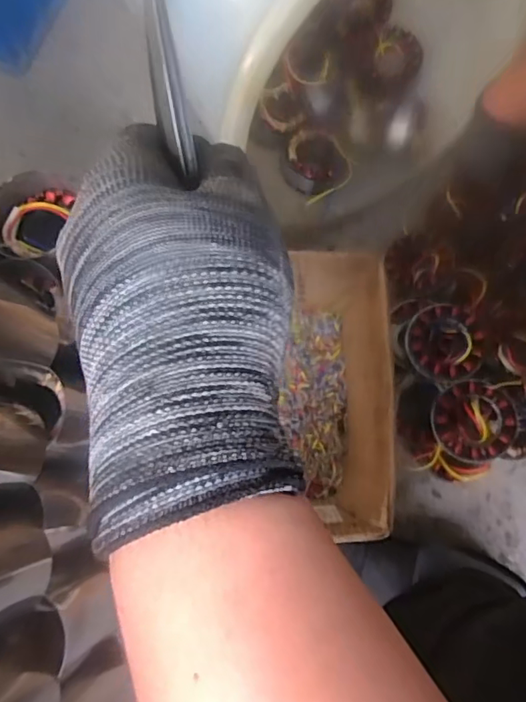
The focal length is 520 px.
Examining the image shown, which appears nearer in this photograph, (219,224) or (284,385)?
(219,224)

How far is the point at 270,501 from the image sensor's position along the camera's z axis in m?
0.133

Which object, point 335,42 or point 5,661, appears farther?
point 335,42

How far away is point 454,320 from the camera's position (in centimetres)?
58.1

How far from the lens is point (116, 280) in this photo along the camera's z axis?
0.522ft

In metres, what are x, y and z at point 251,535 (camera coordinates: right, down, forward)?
(-0.002, 0.042, 0.125)

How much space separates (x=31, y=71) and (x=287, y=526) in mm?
910

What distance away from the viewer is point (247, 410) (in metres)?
0.139

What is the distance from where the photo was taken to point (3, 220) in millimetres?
534

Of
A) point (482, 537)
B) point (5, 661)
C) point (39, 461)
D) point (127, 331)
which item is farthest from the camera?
point (482, 537)

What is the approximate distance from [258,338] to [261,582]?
63 millimetres

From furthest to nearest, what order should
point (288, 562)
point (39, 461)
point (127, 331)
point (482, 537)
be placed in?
point (482, 537), point (39, 461), point (127, 331), point (288, 562)

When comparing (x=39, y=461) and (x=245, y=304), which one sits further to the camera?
(x=39, y=461)

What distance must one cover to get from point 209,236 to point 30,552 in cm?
37.9

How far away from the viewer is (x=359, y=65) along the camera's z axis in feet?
2.239

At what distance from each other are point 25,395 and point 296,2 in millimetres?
393

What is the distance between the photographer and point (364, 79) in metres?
0.682

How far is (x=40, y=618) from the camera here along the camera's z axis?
46.0 cm

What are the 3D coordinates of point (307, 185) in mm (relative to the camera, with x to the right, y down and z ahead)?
(62, -226, 689)

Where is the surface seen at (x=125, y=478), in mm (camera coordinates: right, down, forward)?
(-33, 30, 131)

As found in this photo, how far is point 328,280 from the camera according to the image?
2.008ft

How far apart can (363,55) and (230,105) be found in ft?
1.072

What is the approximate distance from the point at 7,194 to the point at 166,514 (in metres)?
0.497
